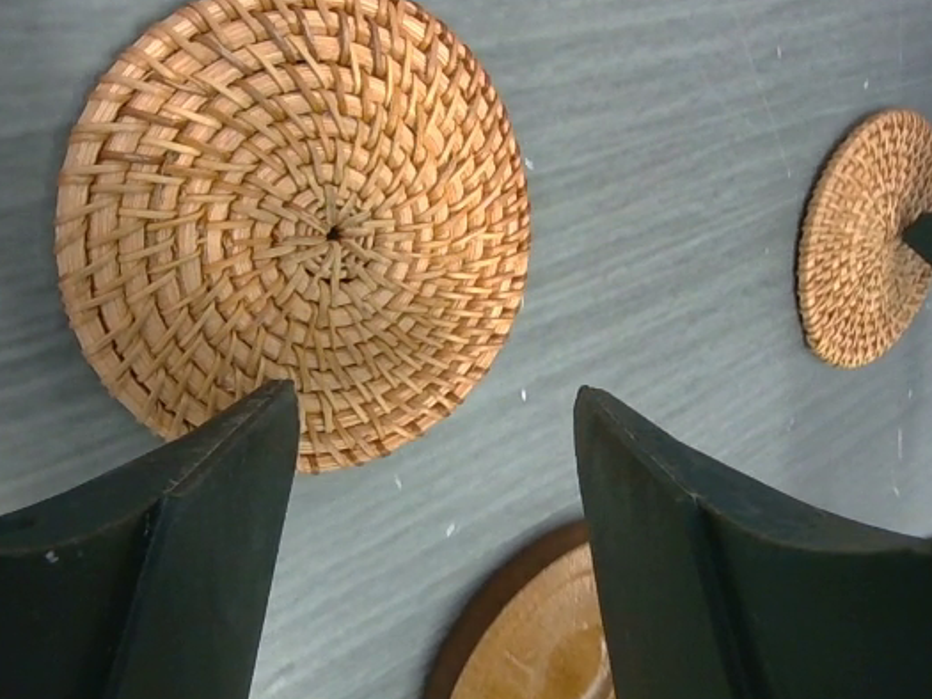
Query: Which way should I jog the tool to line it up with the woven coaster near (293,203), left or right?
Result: Left, judging by the image.
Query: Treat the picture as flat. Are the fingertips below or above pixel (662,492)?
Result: The fingertips appear above pixel (662,492) in the picture.
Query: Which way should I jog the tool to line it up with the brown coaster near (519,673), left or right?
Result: Right, judging by the image.
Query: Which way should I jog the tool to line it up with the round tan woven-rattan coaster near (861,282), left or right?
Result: Right, judging by the image.
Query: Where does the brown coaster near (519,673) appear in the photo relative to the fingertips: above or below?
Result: The brown coaster near (519,673) appears below the fingertips in the photo.
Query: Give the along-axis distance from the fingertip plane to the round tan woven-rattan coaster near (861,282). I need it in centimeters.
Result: Close to 9.6 cm.
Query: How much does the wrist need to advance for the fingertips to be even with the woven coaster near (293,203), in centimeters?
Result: Roughly 2.7 cm ahead of the tips.
